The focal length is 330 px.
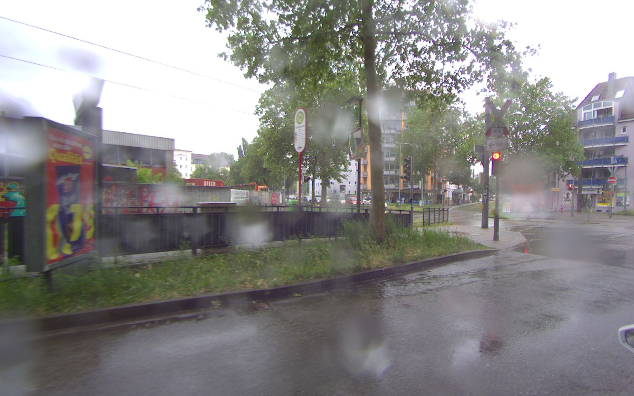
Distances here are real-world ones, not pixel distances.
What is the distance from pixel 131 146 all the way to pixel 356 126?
20.2 meters

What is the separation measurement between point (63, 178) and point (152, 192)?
12351 millimetres

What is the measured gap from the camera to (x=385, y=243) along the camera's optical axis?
8105 millimetres

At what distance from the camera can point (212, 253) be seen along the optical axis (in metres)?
6.90

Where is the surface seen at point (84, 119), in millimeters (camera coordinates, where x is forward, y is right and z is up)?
(5540, -4007, 1329)

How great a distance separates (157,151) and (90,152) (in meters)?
20.2

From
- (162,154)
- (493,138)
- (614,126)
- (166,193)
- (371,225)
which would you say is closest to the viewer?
(371,225)

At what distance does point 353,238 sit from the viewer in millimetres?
7784

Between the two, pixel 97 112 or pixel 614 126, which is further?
pixel 614 126

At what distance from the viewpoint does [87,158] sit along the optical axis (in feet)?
16.9

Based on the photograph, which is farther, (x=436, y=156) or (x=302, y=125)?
(x=436, y=156)

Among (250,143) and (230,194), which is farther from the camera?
(250,143)

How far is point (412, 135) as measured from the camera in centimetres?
5119

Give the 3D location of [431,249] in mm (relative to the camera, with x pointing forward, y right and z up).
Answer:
(7945, 2739, -1156)

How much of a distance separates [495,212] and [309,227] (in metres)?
23.9

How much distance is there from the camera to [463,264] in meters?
7.44

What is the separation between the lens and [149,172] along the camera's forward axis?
56.9 feet

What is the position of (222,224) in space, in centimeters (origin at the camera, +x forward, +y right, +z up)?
(724, -217, -52)

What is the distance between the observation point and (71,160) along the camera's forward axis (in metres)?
4.75

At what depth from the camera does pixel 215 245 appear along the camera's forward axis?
723 centimetres

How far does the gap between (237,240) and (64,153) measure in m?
3.64

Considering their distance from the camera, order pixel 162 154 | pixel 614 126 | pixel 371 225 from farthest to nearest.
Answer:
pixel 614 126 > pixel 162 154 > pixel 371 225

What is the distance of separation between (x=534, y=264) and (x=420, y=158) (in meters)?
48.5
